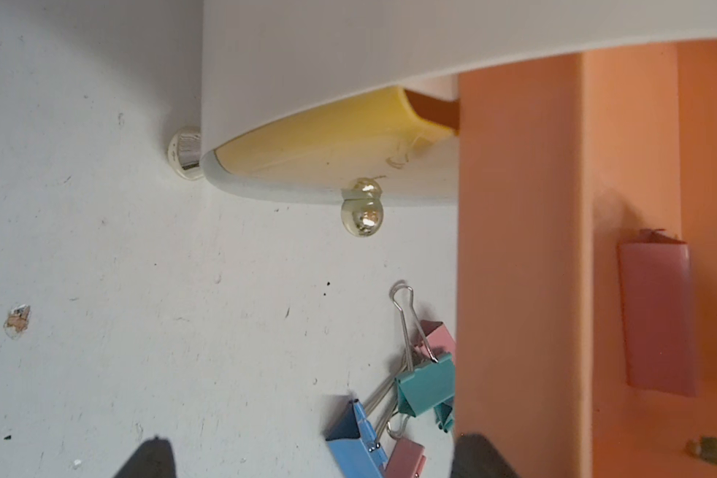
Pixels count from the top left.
<question>To bring the teal clip at (425, 384) within the gripper's grasp, should the gripper travel toward the camera image's left side?</question>
<answer>no</answer>
<question>Hand placement for shoving the pink clip at (401, 476) away from the gripper: left or right side of it, from the camera's view?</question>
<answer>left</answer>
